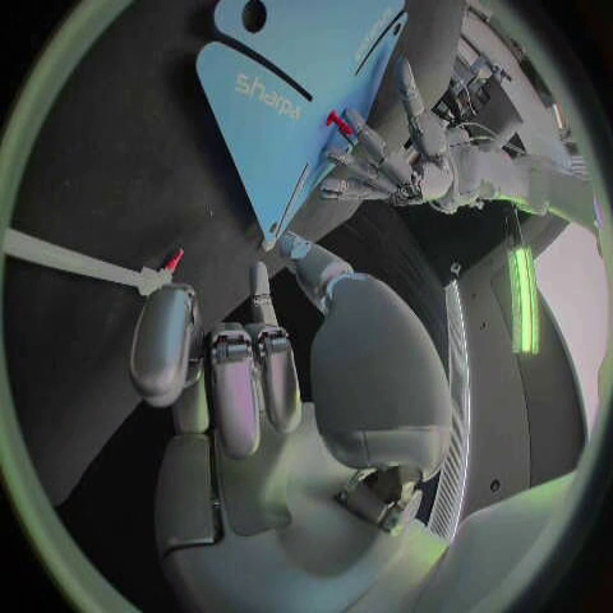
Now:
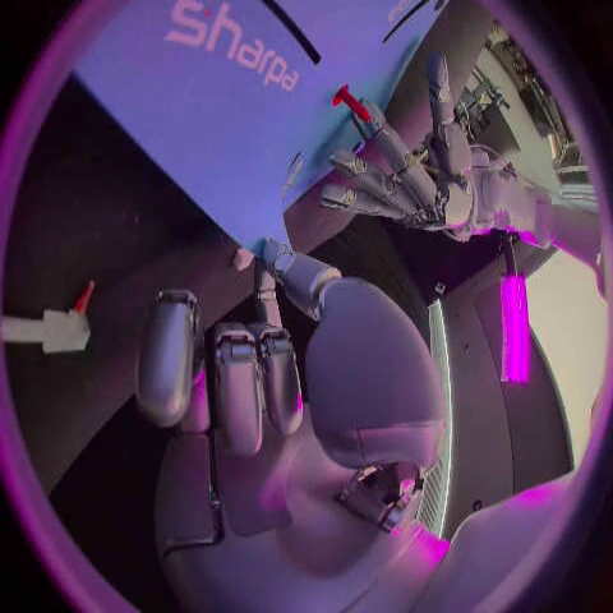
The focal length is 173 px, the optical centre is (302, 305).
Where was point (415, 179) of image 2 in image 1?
[392, 165]
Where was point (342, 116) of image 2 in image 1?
[334, 131]
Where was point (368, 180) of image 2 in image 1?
[358, 173]
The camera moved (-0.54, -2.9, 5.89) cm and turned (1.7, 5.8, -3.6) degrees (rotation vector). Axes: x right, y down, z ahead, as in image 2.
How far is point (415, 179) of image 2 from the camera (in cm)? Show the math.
Same point in image 1: (392, 165)
Lens distortion: too large to triangulate
Depth ≈ 13.3 cm
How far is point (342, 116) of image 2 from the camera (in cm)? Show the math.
Same point in image 1: (334, 131)
Lens distortion: too large to triangulate
Depth ≈ 11.2 cm
